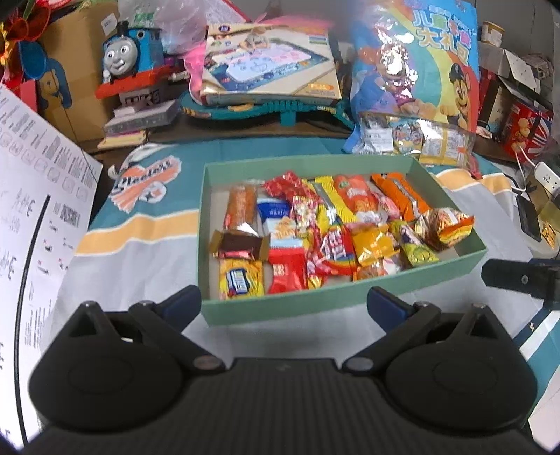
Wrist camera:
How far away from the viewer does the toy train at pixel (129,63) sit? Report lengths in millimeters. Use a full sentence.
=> The depth of the toy train at pixel (129,63) is 431 millimeters.
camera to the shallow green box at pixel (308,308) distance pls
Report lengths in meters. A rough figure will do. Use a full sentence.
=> The estimated depth of the shallow green box at pixel (308,308) from the camera is 0.27 meters.
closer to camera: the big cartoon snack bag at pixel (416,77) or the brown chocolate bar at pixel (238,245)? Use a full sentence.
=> Comparing the big cartoon snack bag at pixel (416,77) and the brown chocolate bar at pixel (238,245), the smaller distance from the camera belongs to the brown chocolate bar.
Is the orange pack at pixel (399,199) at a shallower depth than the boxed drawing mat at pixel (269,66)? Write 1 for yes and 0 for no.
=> 1
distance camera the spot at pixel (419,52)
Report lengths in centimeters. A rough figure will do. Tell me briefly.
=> The depth of the spot at pixel (419,52) is 43 centimeters.
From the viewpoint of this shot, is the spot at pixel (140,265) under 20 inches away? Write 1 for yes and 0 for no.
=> 1
